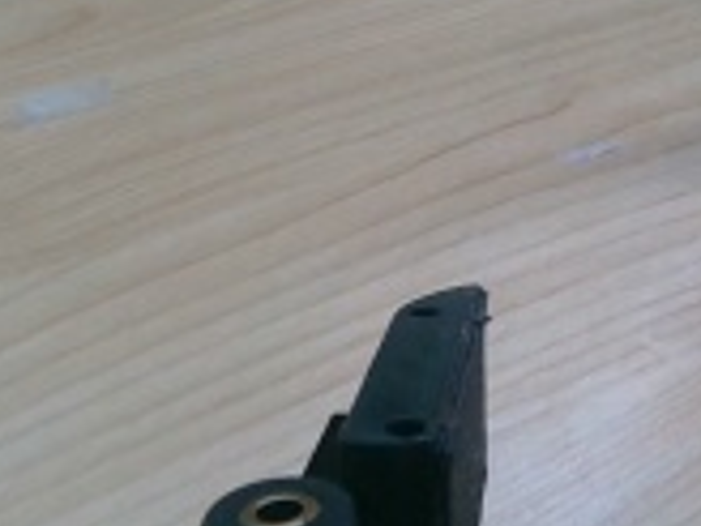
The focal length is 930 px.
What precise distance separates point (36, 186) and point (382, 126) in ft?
0.253

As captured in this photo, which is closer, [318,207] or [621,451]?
[621,451]

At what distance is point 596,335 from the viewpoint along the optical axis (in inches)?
7.05

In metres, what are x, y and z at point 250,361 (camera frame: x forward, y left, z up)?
(0.178, 0.018, -0.018)

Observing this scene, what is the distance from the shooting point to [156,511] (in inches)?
6.16

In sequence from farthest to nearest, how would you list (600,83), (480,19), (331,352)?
(480,19), (600,83), (331,352)

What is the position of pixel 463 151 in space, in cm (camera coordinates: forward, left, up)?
(22.3, -2.8, 2.6)

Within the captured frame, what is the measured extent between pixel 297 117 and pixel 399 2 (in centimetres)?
6.2

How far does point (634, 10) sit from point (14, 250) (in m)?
0.181

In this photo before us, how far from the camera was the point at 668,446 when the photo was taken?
0.521 feet

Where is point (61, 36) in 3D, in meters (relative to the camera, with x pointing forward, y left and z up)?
(0.261, 0.072, 0.058)

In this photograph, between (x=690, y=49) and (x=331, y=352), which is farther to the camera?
(x=690, y=49)

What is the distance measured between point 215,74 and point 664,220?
4.66 inches

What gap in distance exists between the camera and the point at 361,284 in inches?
7.54

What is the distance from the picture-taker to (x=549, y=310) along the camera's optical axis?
0.185 meters

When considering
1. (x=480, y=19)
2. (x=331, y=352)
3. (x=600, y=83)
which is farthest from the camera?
(x=480, y=19)

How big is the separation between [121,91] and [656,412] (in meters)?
0.151

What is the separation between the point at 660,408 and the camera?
0.165m

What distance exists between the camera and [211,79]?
246 millimetres

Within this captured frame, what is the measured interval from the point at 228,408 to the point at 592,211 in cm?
9.2

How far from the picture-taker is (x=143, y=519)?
0.510 ft

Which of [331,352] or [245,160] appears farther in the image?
[245,160]

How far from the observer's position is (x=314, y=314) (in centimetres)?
18.6
